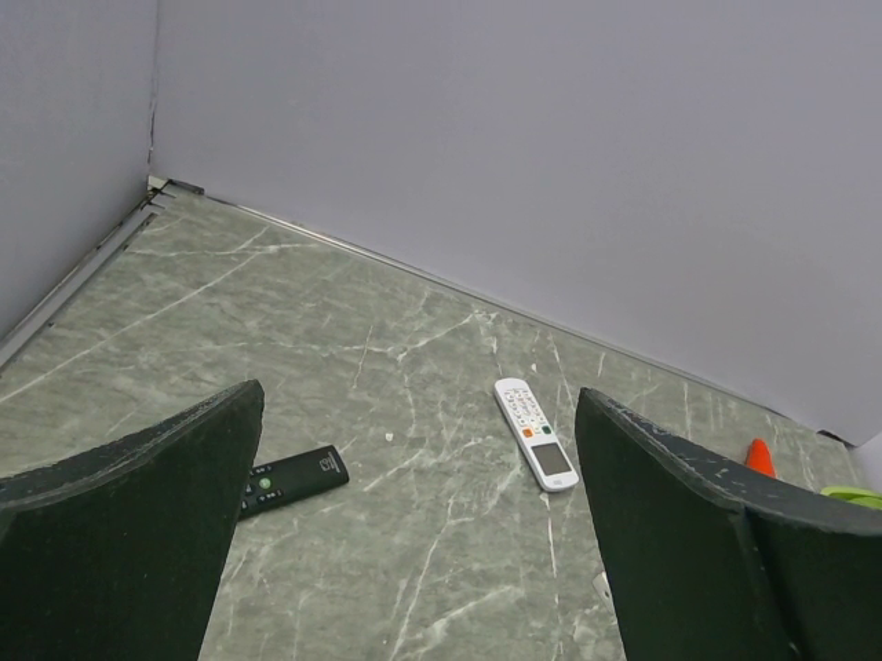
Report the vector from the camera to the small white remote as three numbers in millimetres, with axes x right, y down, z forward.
(108, 116, 592)

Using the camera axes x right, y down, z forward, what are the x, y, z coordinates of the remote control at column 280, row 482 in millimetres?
(-132, 124, 449)

